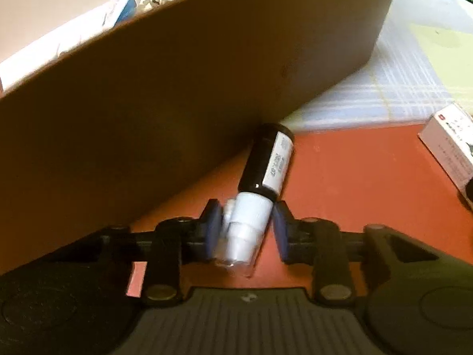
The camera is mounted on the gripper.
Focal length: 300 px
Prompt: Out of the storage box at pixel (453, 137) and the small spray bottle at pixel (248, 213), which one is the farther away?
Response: Looks like the storage box.

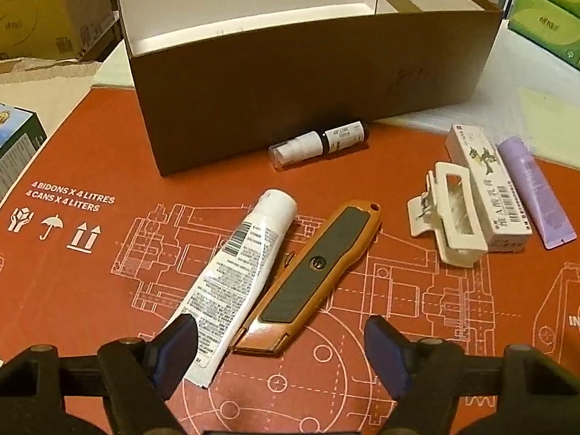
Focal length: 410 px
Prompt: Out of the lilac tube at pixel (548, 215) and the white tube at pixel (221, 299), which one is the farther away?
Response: Looks like the lilac tube.

